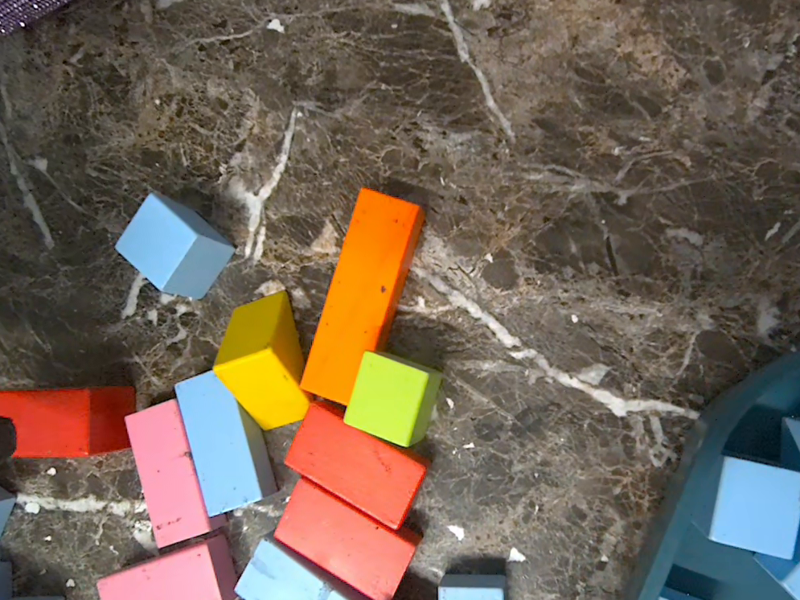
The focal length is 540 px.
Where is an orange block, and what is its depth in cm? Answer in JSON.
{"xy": [387, 222], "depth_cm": 23.9}
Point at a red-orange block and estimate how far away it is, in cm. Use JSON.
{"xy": [71, 419], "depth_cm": 24.2}
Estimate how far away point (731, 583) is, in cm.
22.7
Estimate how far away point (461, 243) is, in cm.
24.9
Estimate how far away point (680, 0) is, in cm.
23.6
